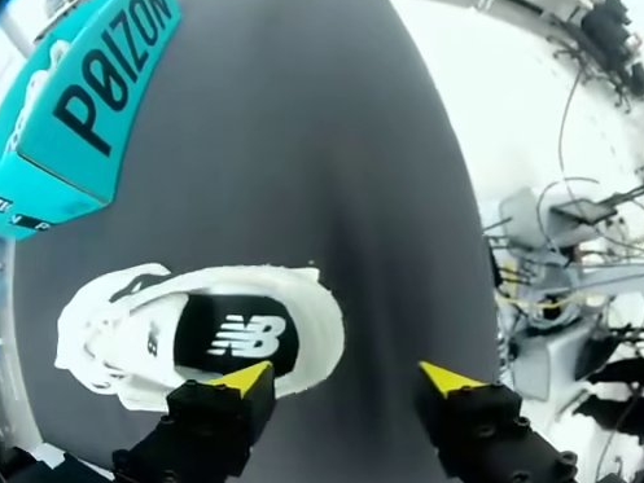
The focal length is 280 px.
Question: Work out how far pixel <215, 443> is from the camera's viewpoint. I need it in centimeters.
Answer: 5.7 centimeters

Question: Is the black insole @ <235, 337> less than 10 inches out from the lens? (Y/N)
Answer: Y

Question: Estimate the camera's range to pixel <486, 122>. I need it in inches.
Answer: 46.3 inches

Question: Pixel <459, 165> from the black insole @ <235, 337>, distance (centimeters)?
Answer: 27.0 centimeters

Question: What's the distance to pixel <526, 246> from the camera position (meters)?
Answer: 0.775 meters

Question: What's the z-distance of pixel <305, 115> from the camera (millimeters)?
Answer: 269 millimeters

